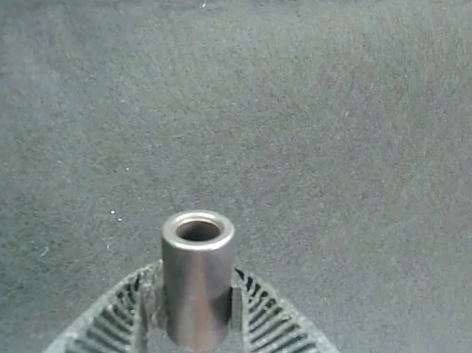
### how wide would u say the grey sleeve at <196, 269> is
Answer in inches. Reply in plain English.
To grasp the grey sleeve at <196, 269>, the gripper must open about 0.7 in.

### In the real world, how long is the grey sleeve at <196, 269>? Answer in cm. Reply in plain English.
Measured along its longest side, the grey sleeve at <196, 269> is about 4.0 cm.

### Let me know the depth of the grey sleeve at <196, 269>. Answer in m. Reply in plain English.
The grey sleeve at <196, 269> lies at roughly 0.111 m from the camera.

